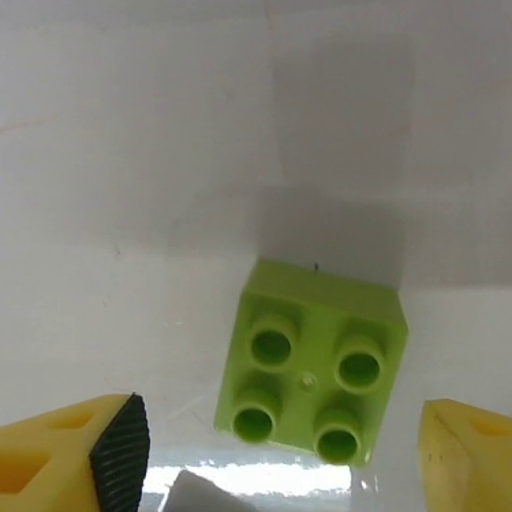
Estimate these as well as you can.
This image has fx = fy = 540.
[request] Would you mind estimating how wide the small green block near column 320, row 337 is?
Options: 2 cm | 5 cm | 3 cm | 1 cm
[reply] 3 cm
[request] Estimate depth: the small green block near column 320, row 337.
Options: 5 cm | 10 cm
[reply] 10 cm
